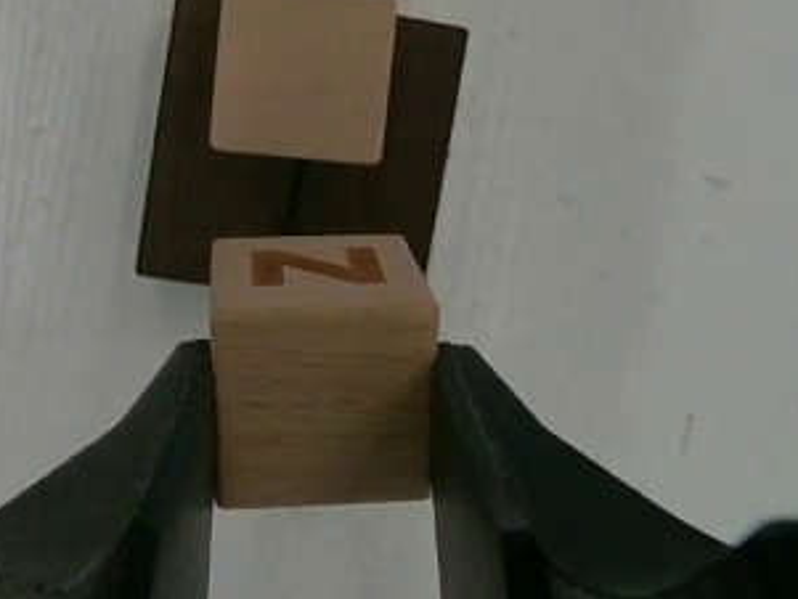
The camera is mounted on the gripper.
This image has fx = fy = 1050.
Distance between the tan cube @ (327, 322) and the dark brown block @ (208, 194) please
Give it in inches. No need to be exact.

about 3in

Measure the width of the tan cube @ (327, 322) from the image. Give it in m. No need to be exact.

about 0.03m

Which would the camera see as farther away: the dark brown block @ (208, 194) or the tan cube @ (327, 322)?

the dark brown block

